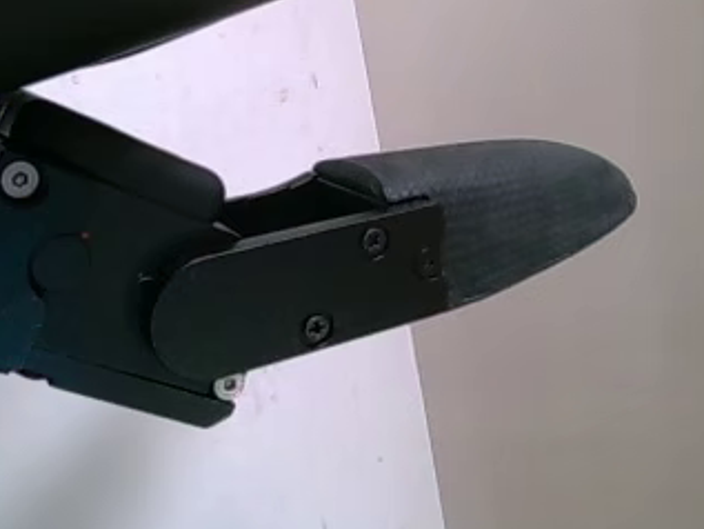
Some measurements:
point 611,258 depth value (millimeters) = 633
point 287,376 depth value (millimeters) = 477
point 411,136 depth value (millimeters) = 619
point 694,201 depth value (millimeters) = 602
